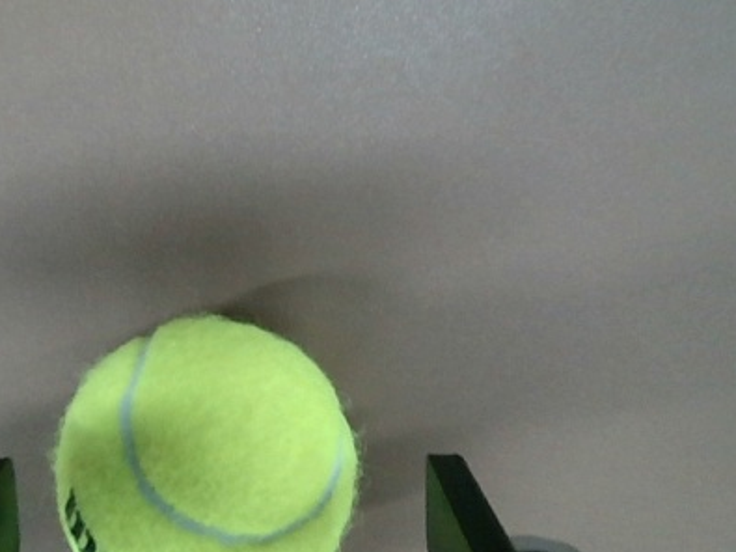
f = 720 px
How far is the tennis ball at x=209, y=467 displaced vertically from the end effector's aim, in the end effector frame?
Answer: Up 12 millimetres
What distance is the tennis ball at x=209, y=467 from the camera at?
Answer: 141 millimetres
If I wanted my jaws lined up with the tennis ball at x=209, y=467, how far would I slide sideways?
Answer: Left 1 millimetre
